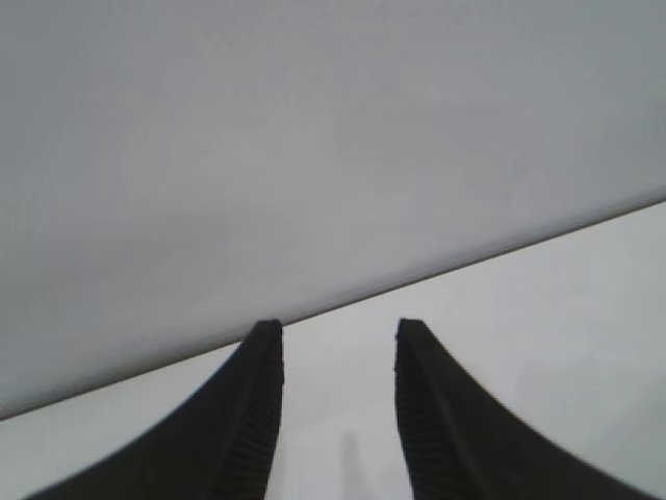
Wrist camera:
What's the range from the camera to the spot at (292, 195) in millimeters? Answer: The spot at (292, 195) appears at a camera distance of 226 millimetres.
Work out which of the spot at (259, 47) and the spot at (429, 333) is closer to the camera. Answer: From the camera's viewpoint, the closer of the spot at (259, 47) and the spot at (429, 333) is the spot at (429, 333).
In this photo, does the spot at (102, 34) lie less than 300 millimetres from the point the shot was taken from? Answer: Yes.
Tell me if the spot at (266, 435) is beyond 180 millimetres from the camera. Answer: No.
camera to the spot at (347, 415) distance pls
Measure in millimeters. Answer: The camera is separated from the spot at (347, 415) by 271 millimetres.
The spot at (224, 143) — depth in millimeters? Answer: From the lens, the spot at (224, 143) is about 192 millimetres away.
